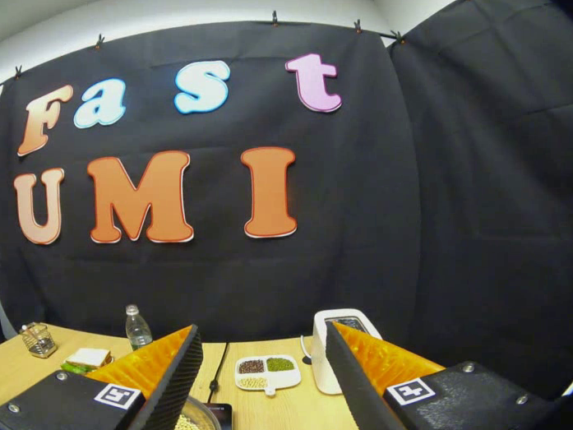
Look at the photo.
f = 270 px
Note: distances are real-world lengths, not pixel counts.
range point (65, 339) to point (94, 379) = 35.7 inches
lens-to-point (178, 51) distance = 28.5 inches
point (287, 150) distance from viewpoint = 30.6 inches
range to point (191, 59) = 28.8 inches
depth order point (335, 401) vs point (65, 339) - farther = point (65, 339)
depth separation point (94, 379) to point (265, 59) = 28.3 inches
